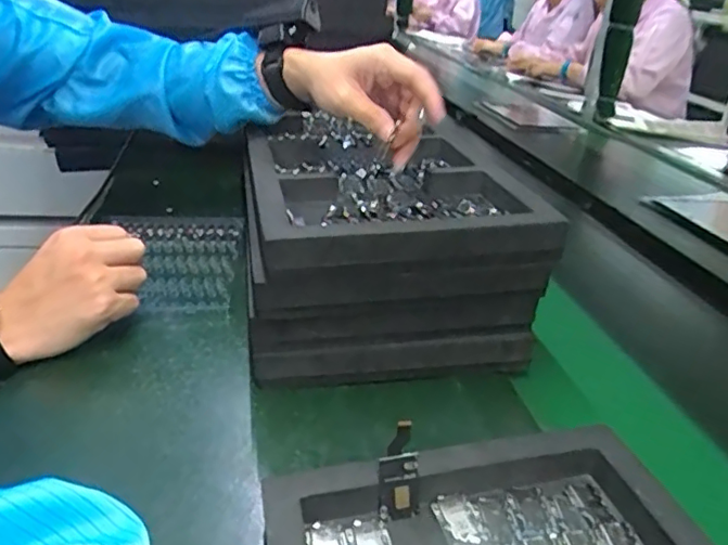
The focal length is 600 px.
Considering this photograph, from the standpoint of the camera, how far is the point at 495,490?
1.185 feet

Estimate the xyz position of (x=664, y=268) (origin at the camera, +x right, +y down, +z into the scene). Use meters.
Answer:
(0.376, -0.005, 0.754)

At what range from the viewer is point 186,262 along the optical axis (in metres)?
0.640

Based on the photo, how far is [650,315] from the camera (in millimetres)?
689

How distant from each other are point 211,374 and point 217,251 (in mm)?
222

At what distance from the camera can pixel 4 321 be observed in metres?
0.454

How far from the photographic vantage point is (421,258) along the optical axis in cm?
42.9

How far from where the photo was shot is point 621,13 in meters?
1.448

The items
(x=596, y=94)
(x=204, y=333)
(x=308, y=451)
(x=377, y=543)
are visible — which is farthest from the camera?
(x=596, y=94)

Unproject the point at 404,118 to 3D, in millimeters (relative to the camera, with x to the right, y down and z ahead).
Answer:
(33, -129, 503)

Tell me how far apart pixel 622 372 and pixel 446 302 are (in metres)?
0.173

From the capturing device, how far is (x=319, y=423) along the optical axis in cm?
43.0

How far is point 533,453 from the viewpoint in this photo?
37.0 centimetres

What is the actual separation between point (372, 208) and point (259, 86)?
7.56 inches

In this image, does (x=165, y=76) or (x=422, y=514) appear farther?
(x=165, y=76)

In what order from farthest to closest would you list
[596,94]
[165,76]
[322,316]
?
[596,94]
[165,76]
[322,316]

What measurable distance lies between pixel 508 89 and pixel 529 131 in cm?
47.7

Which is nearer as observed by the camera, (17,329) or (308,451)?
(308,451)

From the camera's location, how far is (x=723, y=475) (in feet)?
1.407

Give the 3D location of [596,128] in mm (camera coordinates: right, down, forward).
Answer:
(560, -348, 1455)

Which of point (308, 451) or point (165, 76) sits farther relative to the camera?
point (165, 76)

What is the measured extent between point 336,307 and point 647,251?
521 mm

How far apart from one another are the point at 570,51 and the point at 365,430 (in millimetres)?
2143
